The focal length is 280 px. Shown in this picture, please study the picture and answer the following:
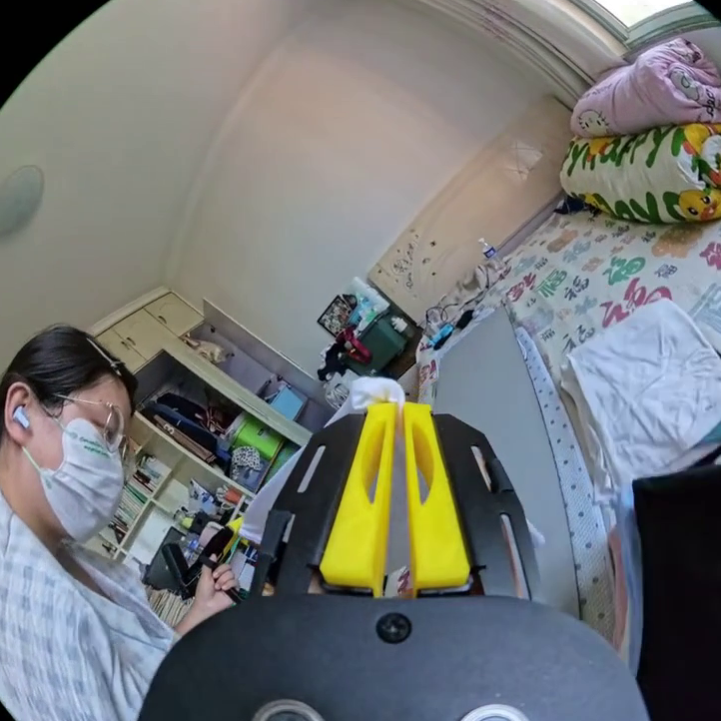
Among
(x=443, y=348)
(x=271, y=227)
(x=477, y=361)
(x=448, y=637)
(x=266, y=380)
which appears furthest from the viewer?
(x=266, y=380)

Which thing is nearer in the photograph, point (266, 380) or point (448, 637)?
point (448, 637)

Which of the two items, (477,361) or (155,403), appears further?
(155,403)

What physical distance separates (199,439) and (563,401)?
346.2 cm

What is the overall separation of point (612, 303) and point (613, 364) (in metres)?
0.417

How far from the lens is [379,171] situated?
7.689 ft

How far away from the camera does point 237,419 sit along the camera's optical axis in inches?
132.68

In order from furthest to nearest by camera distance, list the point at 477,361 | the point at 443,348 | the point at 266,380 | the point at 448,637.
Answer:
1. the point at 266,380
2. the point at 443,348
3. the point at 477,361
4. the point at 448,637

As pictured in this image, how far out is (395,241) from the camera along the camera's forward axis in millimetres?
2680

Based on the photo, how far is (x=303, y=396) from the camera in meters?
3.943

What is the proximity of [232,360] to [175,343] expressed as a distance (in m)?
0.890

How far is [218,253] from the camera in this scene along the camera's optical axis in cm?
322.3

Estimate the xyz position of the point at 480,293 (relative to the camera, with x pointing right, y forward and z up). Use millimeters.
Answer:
(917, 2049, 554)

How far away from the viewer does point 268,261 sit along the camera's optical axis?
3.093m

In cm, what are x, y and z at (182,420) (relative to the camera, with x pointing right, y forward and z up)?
(-215.0, 296.8, -62.1)

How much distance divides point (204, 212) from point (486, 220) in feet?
10.331

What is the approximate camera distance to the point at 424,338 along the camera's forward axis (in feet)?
8.172

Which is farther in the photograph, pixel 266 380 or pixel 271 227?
pixel 266 380

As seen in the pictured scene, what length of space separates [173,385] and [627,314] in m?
4.597

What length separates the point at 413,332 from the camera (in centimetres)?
289.8

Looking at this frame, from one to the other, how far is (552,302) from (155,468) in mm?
4401

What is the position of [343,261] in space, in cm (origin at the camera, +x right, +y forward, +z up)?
(-19.7, 287.6, 103.2)

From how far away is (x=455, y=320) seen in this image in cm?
214.0
